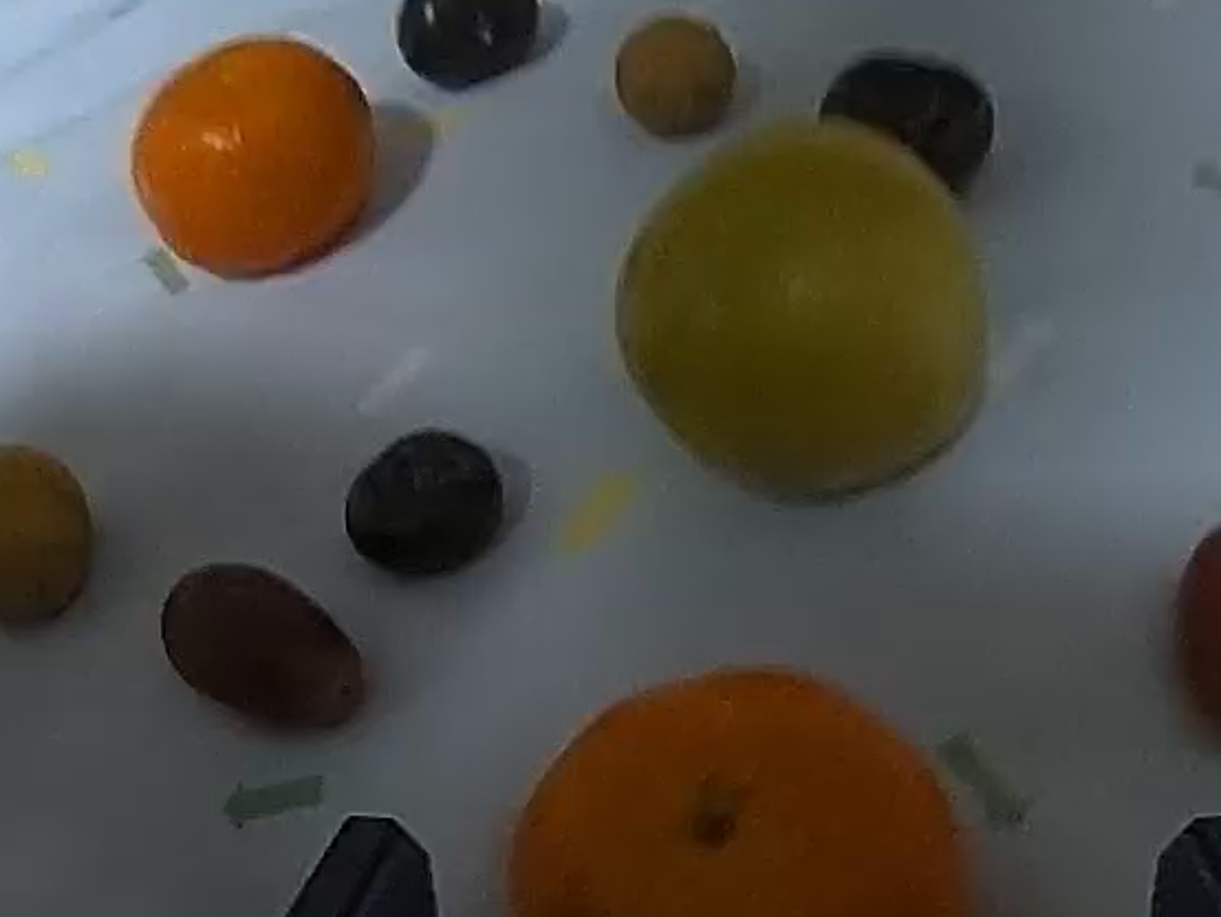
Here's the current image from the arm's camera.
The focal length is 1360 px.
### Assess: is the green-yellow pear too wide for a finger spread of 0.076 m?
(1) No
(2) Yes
1

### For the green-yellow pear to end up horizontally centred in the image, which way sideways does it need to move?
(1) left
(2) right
1

